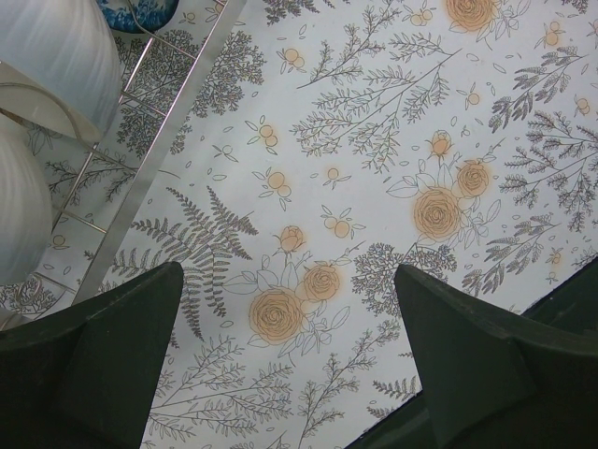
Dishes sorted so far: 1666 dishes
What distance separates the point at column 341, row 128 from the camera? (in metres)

Close to 0.276 m.

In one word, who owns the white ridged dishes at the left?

Unknown

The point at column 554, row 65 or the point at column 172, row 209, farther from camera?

I think the point at column 554, row 65.

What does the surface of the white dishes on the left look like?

They have fine ridges running along their curved sides.

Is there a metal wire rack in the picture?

Yes, there is.

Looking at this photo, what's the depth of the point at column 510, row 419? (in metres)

0.072 m, roughly.

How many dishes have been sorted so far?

1666 dishes

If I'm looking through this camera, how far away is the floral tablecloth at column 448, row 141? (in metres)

Somewhere near 0.288 m.

